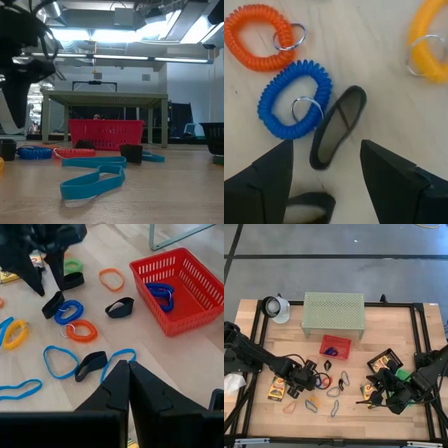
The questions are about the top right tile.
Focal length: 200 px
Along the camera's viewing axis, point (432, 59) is 128mm out.
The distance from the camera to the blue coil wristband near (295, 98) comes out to 141mm.
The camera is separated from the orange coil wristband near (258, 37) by 140mm.
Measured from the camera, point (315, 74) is 134mm away.
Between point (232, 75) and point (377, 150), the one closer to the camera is point (377, 150).
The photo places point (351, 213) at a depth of 143mm.
